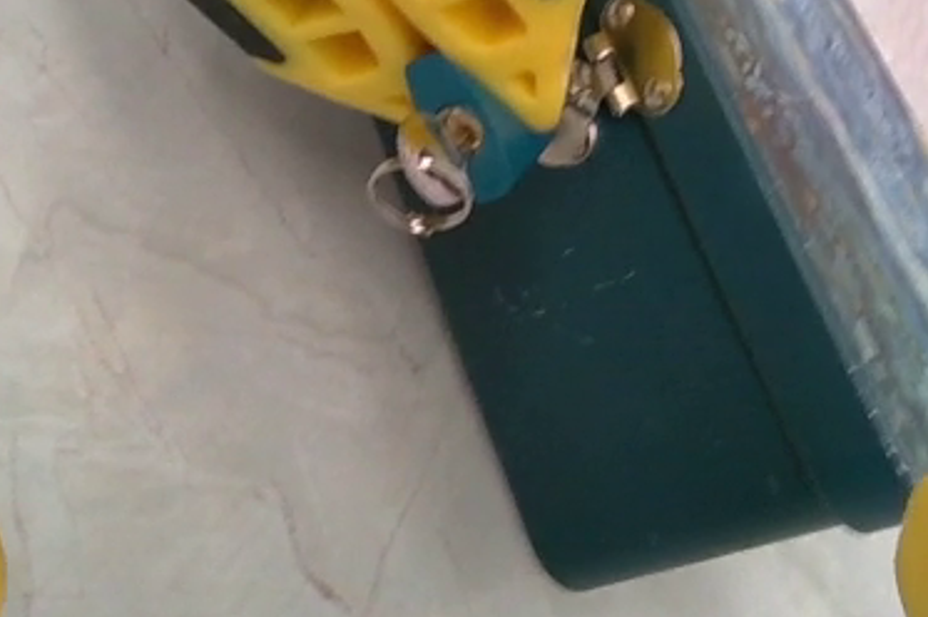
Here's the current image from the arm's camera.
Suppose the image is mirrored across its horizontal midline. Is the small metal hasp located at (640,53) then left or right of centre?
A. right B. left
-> A
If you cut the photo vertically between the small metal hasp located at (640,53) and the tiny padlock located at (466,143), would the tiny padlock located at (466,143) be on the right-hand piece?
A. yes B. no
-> B
